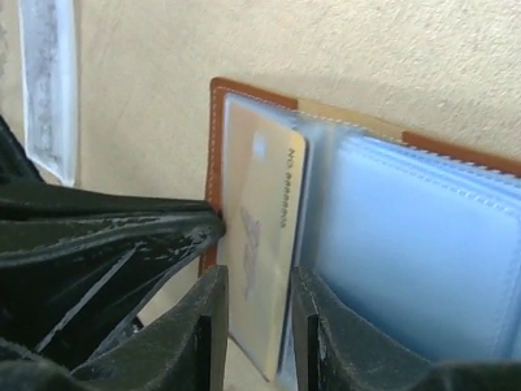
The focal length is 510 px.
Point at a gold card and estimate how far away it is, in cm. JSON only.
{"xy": [264, 153], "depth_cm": 16.9}
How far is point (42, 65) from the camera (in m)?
0.310
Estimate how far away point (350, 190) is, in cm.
13.7
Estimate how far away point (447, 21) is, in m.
0.131
